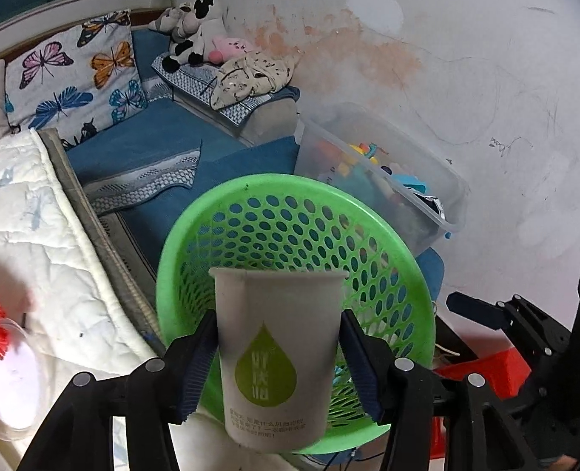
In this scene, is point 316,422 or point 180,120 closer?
point 316,422

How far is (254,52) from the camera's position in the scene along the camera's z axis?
0.813 metres

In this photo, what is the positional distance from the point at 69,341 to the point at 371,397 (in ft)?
0.623

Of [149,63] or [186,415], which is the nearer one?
[186,415]

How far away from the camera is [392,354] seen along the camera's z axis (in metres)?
0.082

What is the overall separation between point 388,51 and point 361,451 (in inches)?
39.97

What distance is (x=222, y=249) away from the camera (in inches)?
11.77

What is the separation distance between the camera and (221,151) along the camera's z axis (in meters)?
0.797

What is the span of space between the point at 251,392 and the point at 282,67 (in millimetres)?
961

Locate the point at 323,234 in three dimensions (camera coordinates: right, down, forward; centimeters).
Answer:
(4.3, -0.2, 33.4)

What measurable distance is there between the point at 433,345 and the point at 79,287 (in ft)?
1.048

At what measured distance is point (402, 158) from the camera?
72.9cm

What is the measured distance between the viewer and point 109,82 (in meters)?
0.682

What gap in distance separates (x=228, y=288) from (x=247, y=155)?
2.548ft

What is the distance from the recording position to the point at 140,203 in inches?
22.89

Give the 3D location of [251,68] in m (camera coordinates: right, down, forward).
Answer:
(-0.121, -0.555, 0.734)

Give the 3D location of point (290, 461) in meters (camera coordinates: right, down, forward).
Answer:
(0.003, 0.149, 0.126)

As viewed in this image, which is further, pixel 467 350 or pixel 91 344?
pixel 467 350

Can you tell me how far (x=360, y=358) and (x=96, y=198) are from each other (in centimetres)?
73.4

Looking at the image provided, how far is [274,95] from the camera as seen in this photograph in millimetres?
775

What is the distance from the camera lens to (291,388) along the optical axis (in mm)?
85

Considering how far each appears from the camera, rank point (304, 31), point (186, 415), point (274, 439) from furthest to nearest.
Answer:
point (304, 31) > point (274, 439) > point (186, 415)

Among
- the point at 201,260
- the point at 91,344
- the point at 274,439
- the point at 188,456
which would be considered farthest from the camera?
the point at 201,260
